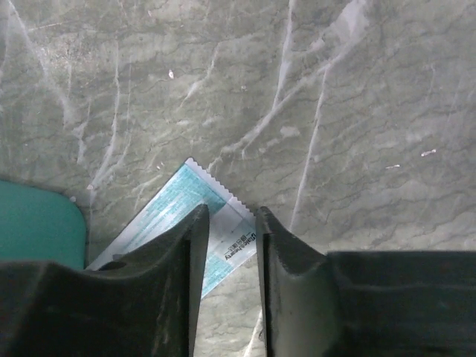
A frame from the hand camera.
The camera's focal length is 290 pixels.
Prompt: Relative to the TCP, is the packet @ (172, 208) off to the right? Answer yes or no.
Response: no

